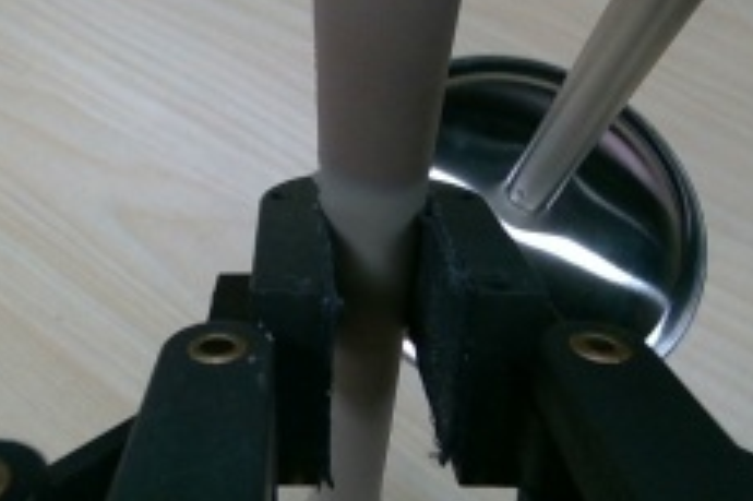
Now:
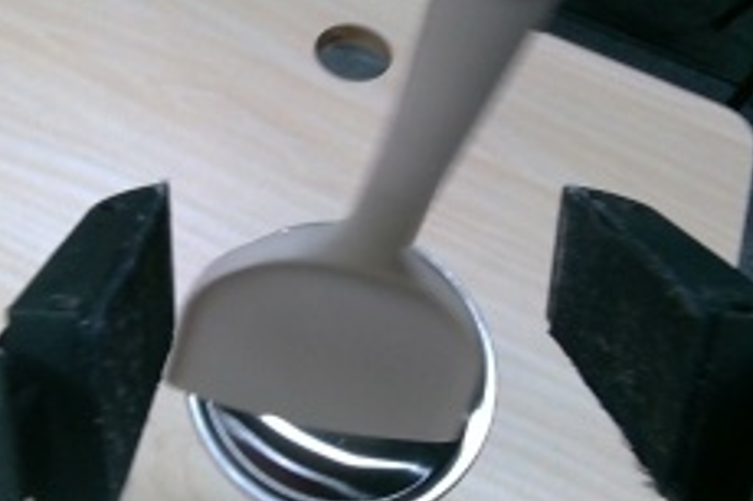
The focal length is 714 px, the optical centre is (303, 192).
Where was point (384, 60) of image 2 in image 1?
out of view
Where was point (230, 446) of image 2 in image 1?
hidden
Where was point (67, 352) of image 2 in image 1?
on the gripper
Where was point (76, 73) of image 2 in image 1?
out of view
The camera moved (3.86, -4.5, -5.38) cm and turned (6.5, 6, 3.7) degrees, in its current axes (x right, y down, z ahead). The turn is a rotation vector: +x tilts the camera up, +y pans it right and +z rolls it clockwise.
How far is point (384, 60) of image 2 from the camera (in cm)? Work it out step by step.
Match in image 1: out of view, so can't triangulate
Estimated depth ≈ 47.2 cm
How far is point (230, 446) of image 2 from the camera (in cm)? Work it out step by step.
Match in image 1: hidden, so can't triangulate
Estimated depth ≈ 31.1 cm
